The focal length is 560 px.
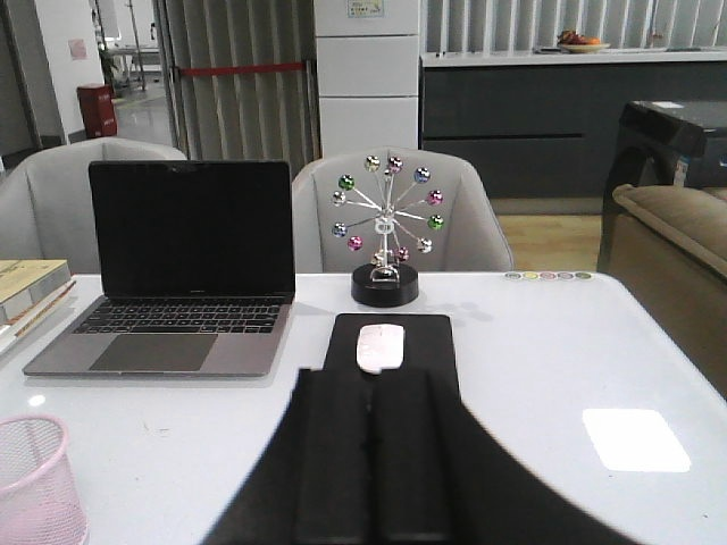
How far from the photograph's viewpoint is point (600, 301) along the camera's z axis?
2.750ft

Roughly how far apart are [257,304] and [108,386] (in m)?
0.236

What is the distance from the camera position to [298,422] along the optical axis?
9.7 cm

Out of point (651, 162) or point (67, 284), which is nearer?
point (67, 284)

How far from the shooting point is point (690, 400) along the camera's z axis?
24.50 inches

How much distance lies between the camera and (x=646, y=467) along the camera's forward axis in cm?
53.3

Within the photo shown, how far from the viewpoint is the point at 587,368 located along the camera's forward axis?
68.3 cm

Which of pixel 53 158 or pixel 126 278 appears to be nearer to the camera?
pixel 126 278

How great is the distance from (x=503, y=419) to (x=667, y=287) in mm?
1042

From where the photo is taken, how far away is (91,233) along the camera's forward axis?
4.091ft

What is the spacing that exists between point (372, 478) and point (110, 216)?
857mm

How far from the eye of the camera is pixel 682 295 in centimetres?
136.5

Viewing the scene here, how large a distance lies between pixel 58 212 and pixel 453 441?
131.8 centimetres

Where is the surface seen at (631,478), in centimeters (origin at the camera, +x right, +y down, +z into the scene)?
(25.0, 20.2, 52.0)

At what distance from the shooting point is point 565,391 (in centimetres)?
64.4

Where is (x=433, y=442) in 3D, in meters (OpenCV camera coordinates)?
(0.012, 0.031, 0.095)

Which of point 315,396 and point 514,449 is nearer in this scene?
point 315,396

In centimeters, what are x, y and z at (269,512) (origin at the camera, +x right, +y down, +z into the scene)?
(-1.2, 3.3, 7.4)

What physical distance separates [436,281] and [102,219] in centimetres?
52.9

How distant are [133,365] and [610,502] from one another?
0.547 m

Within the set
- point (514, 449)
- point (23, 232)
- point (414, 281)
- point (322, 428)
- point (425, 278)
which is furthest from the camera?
point (23, 232)

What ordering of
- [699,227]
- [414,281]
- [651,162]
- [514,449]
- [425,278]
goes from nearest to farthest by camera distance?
[514,449] < [414,281] < [425,278] < [699,227] < [651,162]

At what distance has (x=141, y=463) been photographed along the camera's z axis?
554 millimetres
